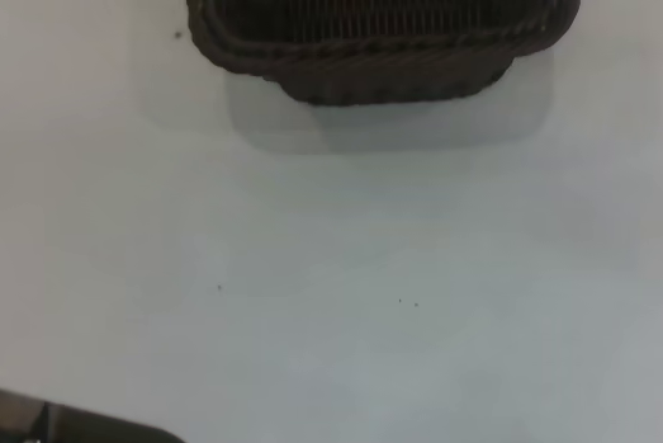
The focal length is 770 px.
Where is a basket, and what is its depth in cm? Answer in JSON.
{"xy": [334, 51], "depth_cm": 37.8}
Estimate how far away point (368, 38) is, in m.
0.38
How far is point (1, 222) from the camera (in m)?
0.47
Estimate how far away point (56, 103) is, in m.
0.49
